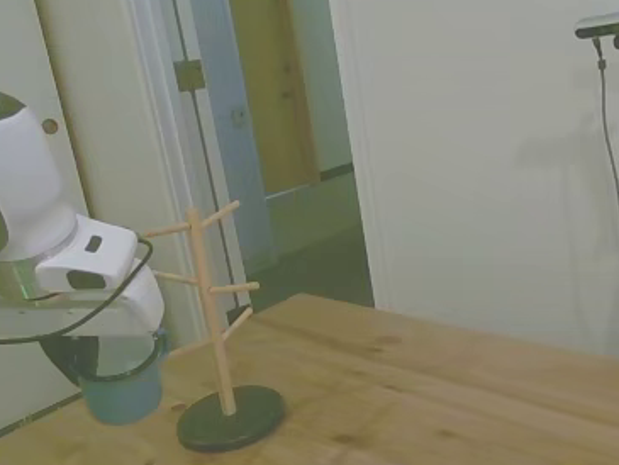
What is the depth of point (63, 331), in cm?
67.3
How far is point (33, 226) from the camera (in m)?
0.565
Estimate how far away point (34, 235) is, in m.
0.569
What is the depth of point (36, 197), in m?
0.552
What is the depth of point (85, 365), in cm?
71.6
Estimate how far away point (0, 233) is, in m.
0.526
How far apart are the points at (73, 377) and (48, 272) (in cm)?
18.6
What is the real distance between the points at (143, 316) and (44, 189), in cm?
15.7
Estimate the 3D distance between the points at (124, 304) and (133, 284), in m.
0.025
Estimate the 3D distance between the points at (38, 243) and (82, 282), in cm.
5.2
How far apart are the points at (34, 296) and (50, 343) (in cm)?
9.3
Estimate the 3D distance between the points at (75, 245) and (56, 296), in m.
0.067
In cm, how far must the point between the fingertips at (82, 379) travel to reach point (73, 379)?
1.8
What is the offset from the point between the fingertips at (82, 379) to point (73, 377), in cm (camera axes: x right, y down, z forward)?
0.0, -0.6, -1.9
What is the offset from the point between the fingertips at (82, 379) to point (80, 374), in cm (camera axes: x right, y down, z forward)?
0.9, -1.1, -2.2
